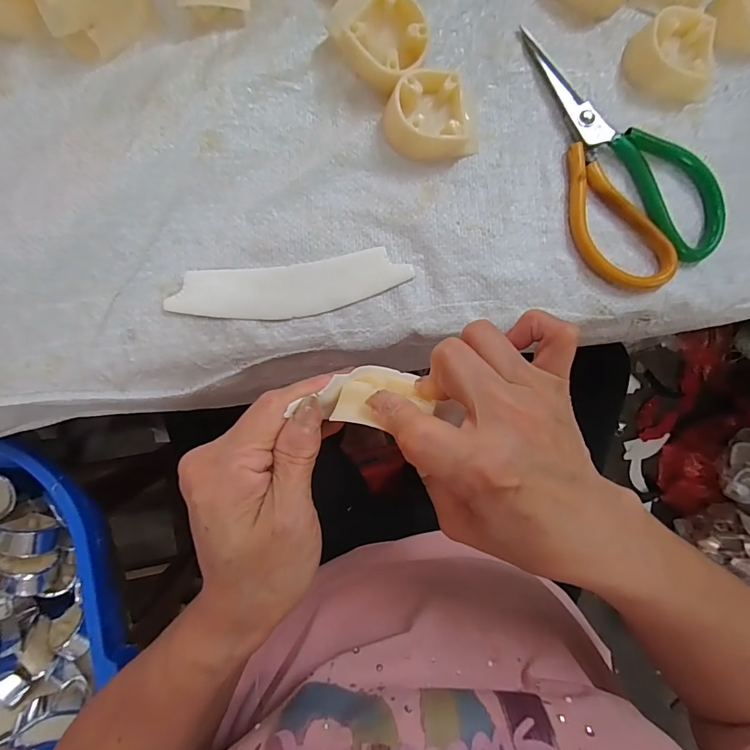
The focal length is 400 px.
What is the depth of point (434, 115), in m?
0.249
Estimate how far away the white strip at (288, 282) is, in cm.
26.3
